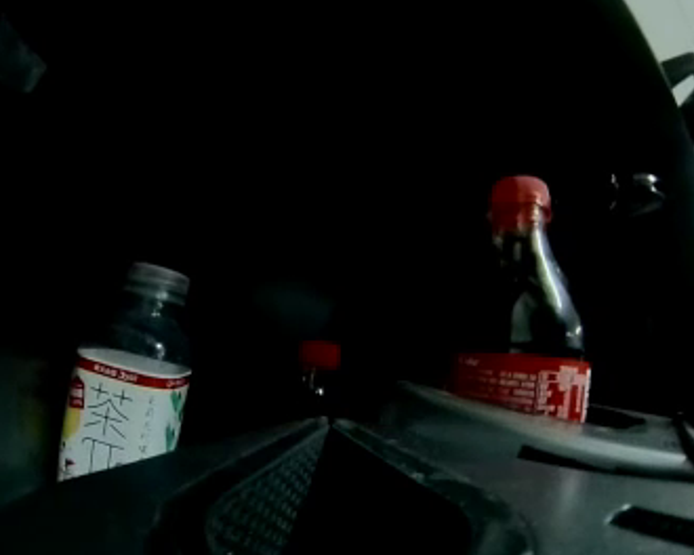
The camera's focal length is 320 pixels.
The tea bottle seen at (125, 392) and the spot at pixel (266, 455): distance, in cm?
8.9 centimeters.
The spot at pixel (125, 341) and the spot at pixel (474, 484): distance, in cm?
15.4 centimeters.
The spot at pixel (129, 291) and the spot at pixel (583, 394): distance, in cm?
20.7 centimeters.
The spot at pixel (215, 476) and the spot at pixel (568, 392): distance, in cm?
11.4 centimeters.
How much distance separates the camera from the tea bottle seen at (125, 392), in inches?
4.8 inches.
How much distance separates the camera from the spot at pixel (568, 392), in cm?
9.8 centimeters.
